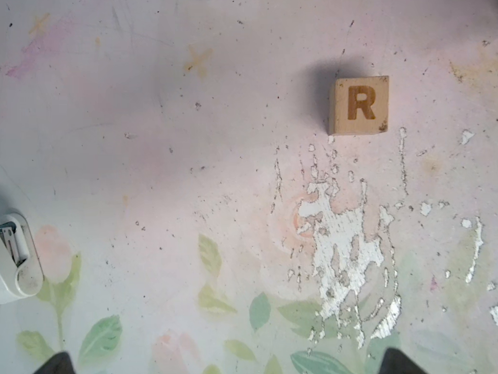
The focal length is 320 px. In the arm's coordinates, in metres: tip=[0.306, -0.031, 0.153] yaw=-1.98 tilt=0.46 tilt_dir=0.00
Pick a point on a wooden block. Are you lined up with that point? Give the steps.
Wooden block: pixel (359, 97)
Where the gripper would land: (264, 234)
Offset right in the image ≈ 0.058 m
Offset up in the image ≈ 0.084 m
Image right, in the arm's axes = (cos(yaw), sin(yaw)) = (cos(-1.98), sin(-1.98)) = (-0.398, -0.917)
Image up, in the arm's axes = (-sin(yaw), cos(yaw)) = (0.917, -0.398)
Move = offset right × image right + offset up × image up = 0.058 × (-0.398, -0.917) + 0.084 × (0.917, -0.398) = (0.054, -0.087) m
New position = tip + move = (0.306, -0.031) + (0.054, -0.087) = (0.360, -0.118) m
Distance to move = √(0.054² + (-0.087)²) = 0.102 m
Lined up (within 0.02 m)? 0.102 ≥ 0.02, so no
